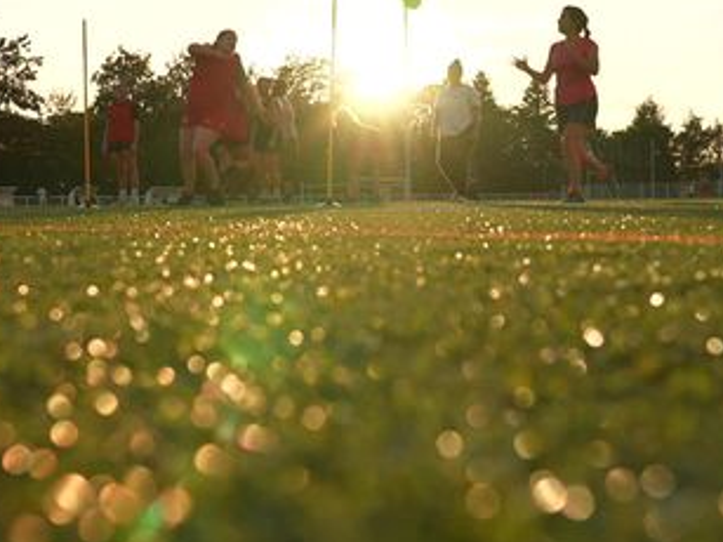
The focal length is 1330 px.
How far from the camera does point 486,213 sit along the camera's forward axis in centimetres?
1014

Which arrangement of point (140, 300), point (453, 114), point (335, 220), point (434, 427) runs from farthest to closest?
1. point (453, 114)
2. point (335, 220)
3. point (140, 300)
4. point (434, 427)

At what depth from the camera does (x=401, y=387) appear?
173cm

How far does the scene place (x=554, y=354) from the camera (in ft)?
6.85

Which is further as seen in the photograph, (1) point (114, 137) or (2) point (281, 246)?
(1) point (114, 137)

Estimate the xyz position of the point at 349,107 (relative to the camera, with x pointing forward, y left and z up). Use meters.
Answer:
(20.71, 0.18, 2.55)

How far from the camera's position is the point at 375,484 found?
1185 millimetres

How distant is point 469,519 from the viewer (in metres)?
1.07

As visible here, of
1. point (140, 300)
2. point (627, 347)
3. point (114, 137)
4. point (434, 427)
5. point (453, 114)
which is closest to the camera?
point (434, 427)

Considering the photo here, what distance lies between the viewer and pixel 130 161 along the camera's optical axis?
871 inches

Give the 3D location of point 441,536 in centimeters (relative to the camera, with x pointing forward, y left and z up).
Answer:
(103, -6, -20)

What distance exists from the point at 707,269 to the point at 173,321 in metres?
1.77

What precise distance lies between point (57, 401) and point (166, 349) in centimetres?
53

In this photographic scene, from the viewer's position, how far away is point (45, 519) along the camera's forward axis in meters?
1.10

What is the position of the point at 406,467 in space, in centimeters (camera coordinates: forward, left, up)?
(124, -4, -18)

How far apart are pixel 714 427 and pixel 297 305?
153 centimetres

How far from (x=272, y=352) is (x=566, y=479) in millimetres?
970

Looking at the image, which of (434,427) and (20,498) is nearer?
(20,498)

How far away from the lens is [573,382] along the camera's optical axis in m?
1.83

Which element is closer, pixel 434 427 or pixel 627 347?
pixel 434 427

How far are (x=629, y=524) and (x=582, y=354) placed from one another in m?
1.05

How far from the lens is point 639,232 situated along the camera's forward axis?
6.25 metres

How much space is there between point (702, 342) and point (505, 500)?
1.17 meters
